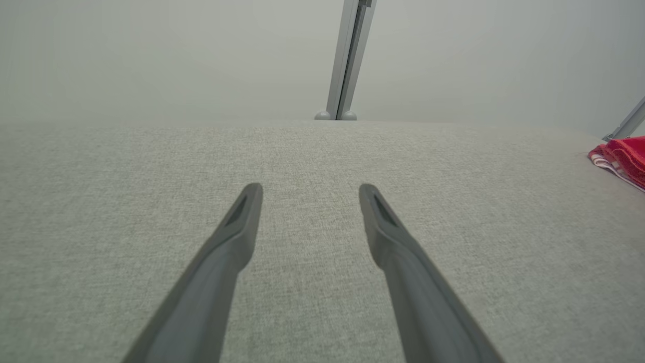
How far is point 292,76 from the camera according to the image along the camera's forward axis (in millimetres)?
543

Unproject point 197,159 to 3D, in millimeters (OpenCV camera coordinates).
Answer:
(-109, -19, 219)

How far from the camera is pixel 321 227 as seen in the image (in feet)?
0.570

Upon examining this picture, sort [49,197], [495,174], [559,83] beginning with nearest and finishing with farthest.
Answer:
[49,197]
[495,174]
[559,83]

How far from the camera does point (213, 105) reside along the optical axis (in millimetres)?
547

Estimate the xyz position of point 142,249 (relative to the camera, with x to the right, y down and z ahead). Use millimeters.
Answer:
(-105, 40, 145)

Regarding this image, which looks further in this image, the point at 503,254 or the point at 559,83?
the point at 559,83

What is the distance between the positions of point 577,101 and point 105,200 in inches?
44.56

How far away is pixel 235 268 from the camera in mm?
77

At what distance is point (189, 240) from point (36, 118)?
0.640 m

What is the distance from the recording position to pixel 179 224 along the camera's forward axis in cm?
16.1

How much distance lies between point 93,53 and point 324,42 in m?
0.438

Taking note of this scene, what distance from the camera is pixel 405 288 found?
0.066 m

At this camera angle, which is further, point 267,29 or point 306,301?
point 267,29

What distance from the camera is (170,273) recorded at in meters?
0.136

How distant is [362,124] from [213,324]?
0.299 m

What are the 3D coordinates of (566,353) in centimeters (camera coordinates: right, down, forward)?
(13.0, 9.2, 13.1)

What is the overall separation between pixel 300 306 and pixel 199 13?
519 millimetres

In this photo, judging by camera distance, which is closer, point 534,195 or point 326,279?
point 326,279

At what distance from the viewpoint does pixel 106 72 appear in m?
0.462

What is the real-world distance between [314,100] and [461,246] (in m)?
0.488

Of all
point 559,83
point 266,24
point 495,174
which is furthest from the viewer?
point 559,83

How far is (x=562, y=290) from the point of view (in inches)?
6.26
